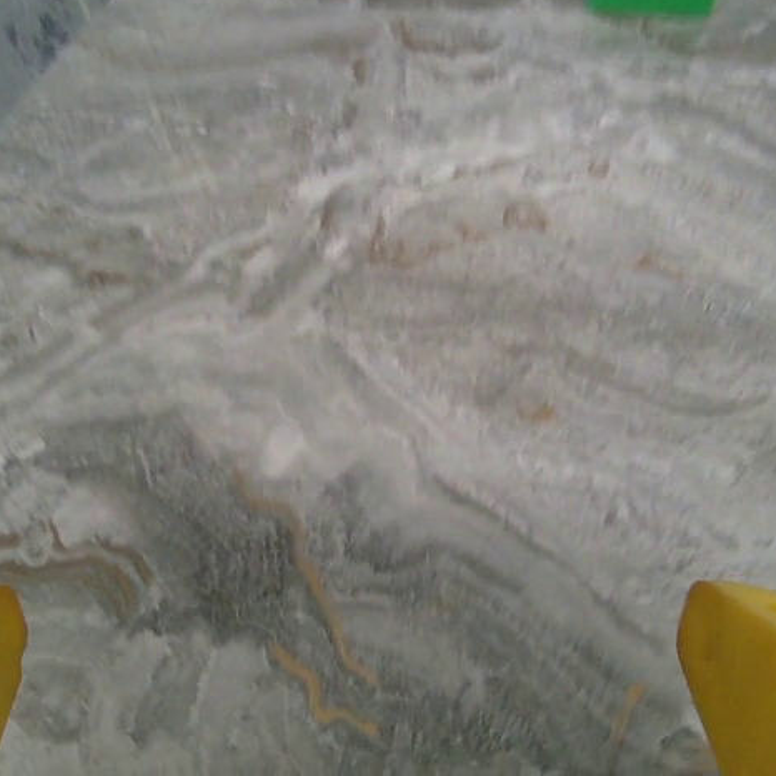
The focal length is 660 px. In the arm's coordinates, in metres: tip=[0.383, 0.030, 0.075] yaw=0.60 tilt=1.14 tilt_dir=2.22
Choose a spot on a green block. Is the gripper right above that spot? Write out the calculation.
Green block: at (653, 2)
Where the gripper would land: (378, 709)
Offset right in the image ≈ 0.125 m
Offset up in the image ≈ 0.253 m
Image right, in the arm's axes = (cos(yaw), sin(yaw)) = (cos(0.60), sin(0.60)) = (0.825, 0.565)
Image up, in the arm's axes = (-sin(yaw), cos(yaw)) = (-0.565, 0.825)
Move = offset right × image right + offset up × image up = 0.125 × (0.825, 0.565) + 0.253 × (-0.565, 0.825) = (-0.040, 0.279) m
Goal = tip + move = (0.383, 0.030) + (-0.040, 0.279) = (0.343, 0.309) m
Length of the move = √((-0.040)² + 0.279²) = 0.282 m
Lined up (within 0.02 m)? 0.282 ≥ 0.02, so no
